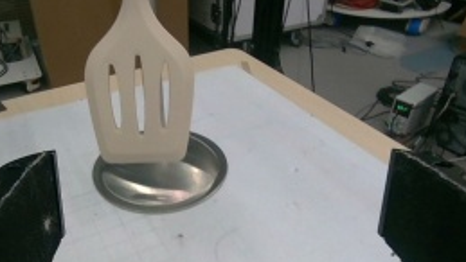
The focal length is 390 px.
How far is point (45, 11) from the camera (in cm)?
171.3
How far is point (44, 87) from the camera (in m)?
2.000
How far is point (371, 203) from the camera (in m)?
0.377
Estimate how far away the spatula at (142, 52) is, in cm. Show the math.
Actual size ≈ 7.0 cm
Edge pixels: (90, 52), (186, 52)
Size in the image = 186 - 90 = 96 px
Distance from the camera = focal length * actual size / size in the image = 390 * 7.0 / 96 = 28.4 cm
